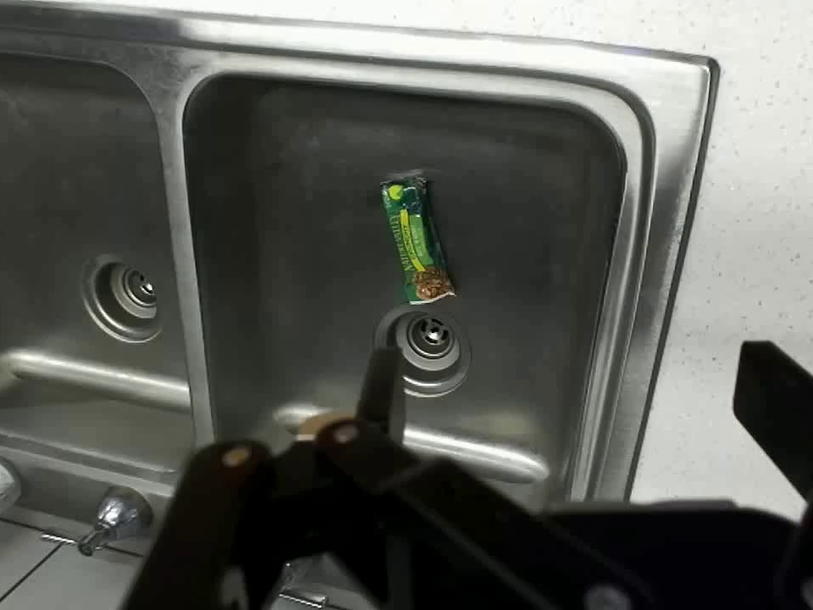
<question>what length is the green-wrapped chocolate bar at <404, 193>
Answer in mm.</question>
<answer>129</answer>
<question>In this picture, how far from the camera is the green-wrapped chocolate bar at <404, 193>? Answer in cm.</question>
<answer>59.2</answer>
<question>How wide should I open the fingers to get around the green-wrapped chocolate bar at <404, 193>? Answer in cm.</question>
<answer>4.0</answer>
